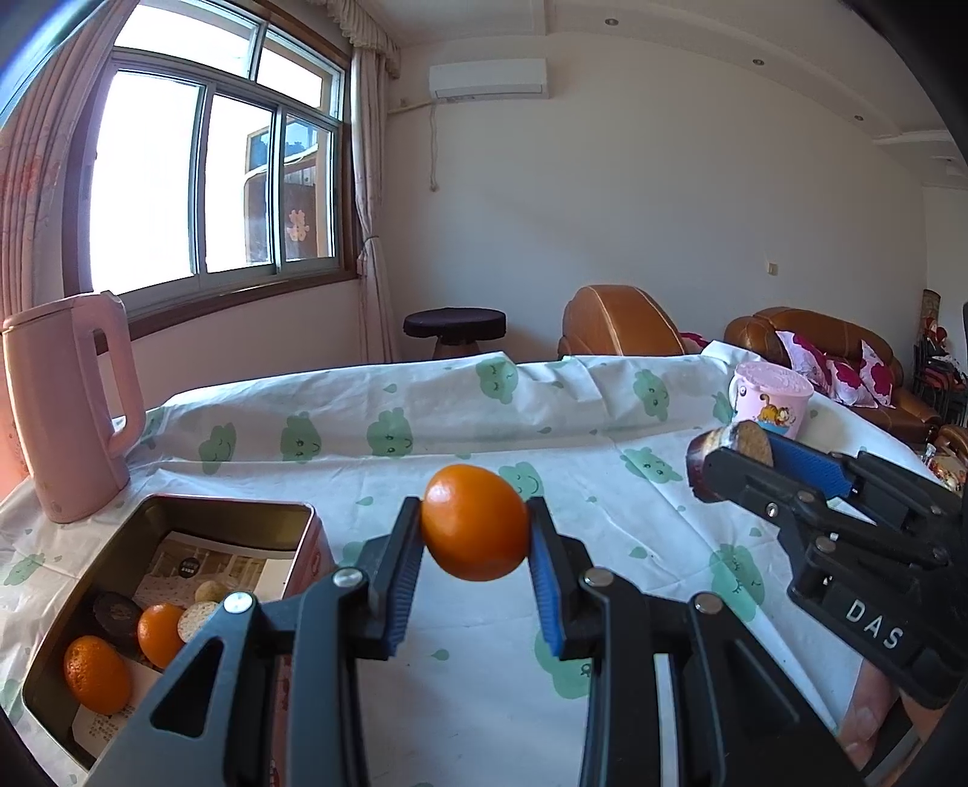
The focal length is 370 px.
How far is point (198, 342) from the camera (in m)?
1.030
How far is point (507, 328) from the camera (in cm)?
244.6
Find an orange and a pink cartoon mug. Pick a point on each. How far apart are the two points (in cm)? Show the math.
Orange: pixel (475, 525), depth ≈ 10.0 cm
Pink cartoon mug: pixel (768, 395), depth ≈ 28.7 cm
Difference across the image ≈ 30.2 cm
Depth difference = 28.7 − 10.0 = 18.7 cm
Straight-line distance = √(difference across the image² + depth difference²) = √(30.2² + 18.7²) = 35.5 cm
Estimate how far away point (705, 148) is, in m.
1.674
